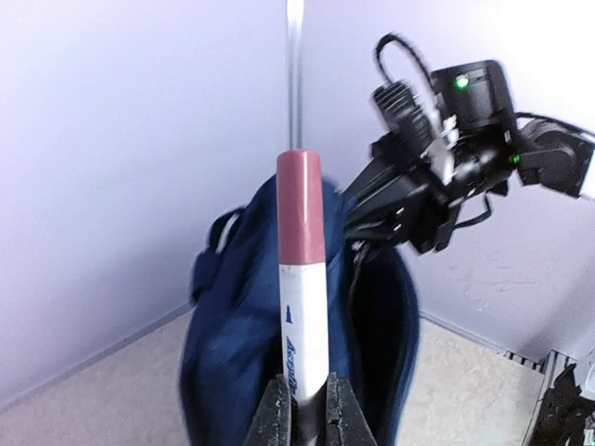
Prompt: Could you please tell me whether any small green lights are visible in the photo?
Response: Yes, small green lights are visible on the black robot arm at the upper right.

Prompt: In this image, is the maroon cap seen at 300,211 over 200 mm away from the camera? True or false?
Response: false

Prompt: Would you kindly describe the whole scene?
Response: A black gripper at the bottom edge holds up a white marker with a dull red cap and blue lettering. Behind it is a dark blue fabric item that looks like a bag, with a black robot arm reaching towards it from the right. The background shows pale walls and a light beige floor.

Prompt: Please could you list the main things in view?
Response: Marker, gripper fingers, dark blue fabric item, black robot arm, pale walls, beige floor

